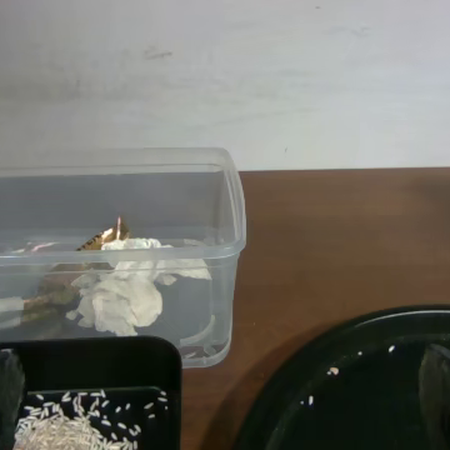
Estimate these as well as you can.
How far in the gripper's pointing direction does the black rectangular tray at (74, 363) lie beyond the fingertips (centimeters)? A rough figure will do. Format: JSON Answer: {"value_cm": 14}
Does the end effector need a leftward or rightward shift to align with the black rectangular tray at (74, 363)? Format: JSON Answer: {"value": "left"}
